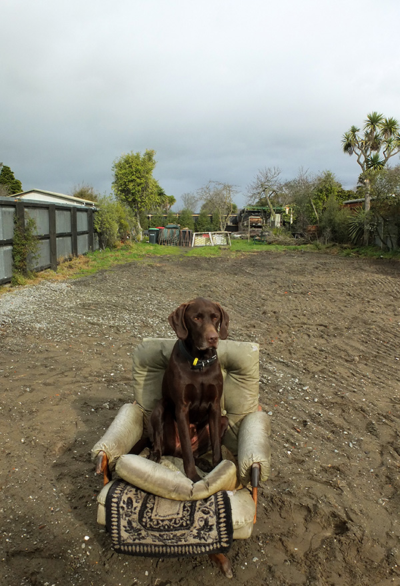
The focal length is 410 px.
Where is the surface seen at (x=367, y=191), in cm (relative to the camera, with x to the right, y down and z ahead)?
(802, -488, 1969)

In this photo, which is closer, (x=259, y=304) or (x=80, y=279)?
(x=259, y=304)

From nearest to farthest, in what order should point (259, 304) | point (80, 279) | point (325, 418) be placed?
point (325, 418) < point (259, 304) < point (80, 279)

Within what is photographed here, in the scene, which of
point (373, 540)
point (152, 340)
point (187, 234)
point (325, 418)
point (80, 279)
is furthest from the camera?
point (187, 234)

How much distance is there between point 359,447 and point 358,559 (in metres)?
1.31

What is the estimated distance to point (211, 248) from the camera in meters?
23.7

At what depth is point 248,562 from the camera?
2240 millimetres

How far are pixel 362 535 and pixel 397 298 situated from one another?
7511 mm

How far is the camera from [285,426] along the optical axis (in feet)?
12.5

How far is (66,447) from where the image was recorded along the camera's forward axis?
10.9 ft

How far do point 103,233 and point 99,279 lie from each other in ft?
28.2

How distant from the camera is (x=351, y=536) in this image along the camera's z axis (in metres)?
2.46

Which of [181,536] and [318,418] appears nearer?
[181,536]

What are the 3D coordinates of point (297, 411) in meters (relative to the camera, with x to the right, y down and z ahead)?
(0.98, 1.19, 4.14)

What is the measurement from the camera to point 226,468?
222 centimetres

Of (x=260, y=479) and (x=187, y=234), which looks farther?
(x=187, y=234)

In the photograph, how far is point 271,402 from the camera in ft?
14.1

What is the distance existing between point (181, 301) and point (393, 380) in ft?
16.3

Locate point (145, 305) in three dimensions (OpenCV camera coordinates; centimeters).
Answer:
(-113, 25, 840)

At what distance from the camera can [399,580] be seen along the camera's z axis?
7.04 ft

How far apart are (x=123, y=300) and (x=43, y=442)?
5505 mm

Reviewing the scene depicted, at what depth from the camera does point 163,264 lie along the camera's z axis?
609 inches

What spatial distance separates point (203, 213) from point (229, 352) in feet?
122
